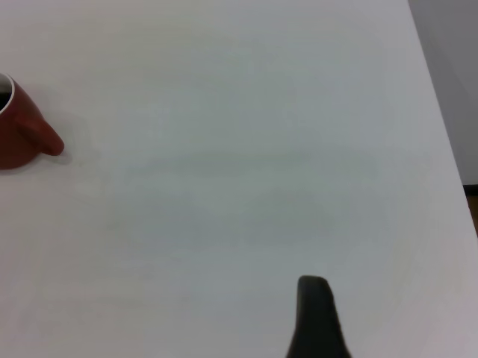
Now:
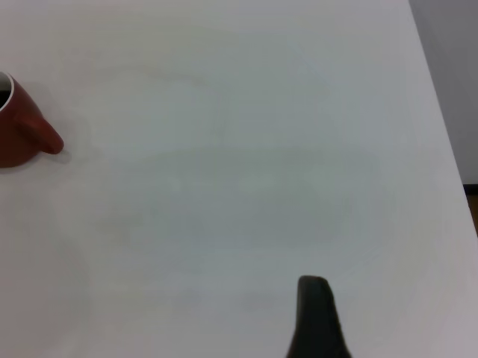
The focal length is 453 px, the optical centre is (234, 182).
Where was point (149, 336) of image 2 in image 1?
[149, 336]
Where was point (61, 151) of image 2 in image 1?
[62, 152]
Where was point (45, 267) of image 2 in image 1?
[45, 268]
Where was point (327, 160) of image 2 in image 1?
[326, 161]
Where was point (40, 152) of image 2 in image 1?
[41, 154]
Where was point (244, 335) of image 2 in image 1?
[244, 335]
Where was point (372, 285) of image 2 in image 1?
[371, 285]
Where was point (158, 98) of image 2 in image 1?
[158, 100]
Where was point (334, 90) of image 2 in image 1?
[333, 91]
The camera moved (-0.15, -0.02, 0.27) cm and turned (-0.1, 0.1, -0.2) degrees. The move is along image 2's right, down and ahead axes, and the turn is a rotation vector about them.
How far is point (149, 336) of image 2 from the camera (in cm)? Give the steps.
Same point in image 1: (149, 336)
Lens distortion: small
Corrected for the turn = (149, 336) rotated by (0.1, -0.1, 0.2) degrees = (148, 335)
Disparity in x = 148 - 149 = -1 px, too small to triangulate
Depth ≈ 44.9 cm
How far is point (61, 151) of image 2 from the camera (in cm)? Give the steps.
Same point in image 1: (62, 152)
Lens distortion: small
Corrected for the turn = (62, 152) rotated by (0.1, -0.1, 0.2) degrees = (61, 151)
Disparity in x = 61 - 61 = 0 px, too small to triangulate
Depth ≈ 55.1 cm
